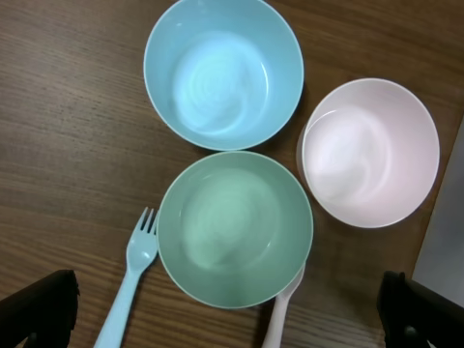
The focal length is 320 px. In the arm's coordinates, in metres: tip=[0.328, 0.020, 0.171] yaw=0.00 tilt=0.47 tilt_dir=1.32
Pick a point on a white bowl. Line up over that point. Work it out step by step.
White bowl: at (367, 156)
Where the gripper would land: (202, 212)
Gap right in the picture ≈ 0.155 m
Gap up in the picture ≈ 0.052 m
Picture right, in the arm's axes = (cos(yaw), sin(yaw)) = (cos(0.00), sin(0.00)) = (1.000, 0.000)
Picture up, in the arm's axes = (-sin(yaw), cos(yaw)) = (0.000, 1.000)
Move = gap right × picture right + gap up × picture up = 0.155 × (1.000, 0.000) + 0.052 × (0.000, 1.000) = (0.155, 0.052) m
Target = tip + move = (0.328, 0.020) + (0.155, 0.052) = (0.483, 0.072) m
Distance to move = √(0.155² + 0.052²) = 0.163 m
Lined up already (within 0.02 m)? 0.163 ≥ 0.02, so no
